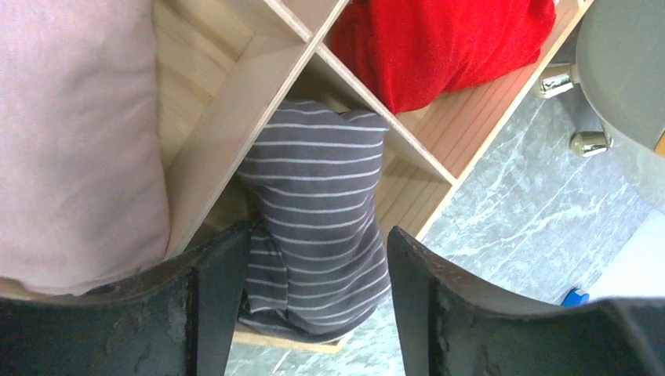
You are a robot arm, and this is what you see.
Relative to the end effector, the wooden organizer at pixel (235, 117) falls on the left.
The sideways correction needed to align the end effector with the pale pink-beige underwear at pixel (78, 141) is 0.057 meters left.
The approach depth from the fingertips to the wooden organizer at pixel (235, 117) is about 0.013 meters.
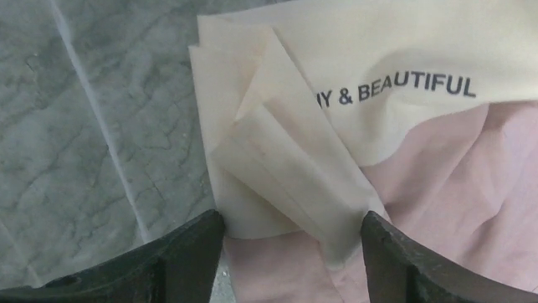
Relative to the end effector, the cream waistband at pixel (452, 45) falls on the right.
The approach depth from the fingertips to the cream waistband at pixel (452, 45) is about 0.041 meters.
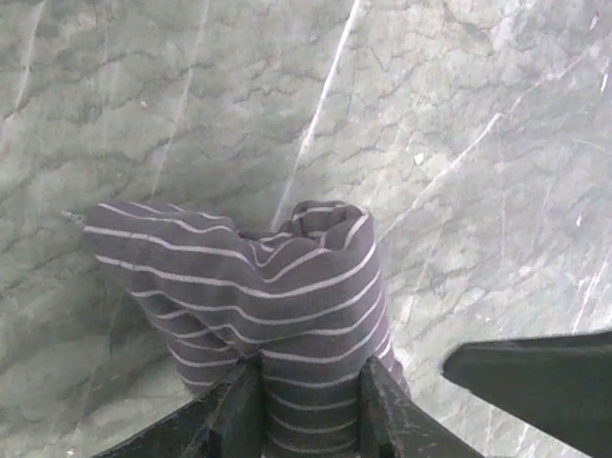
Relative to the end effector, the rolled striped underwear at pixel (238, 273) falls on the left.
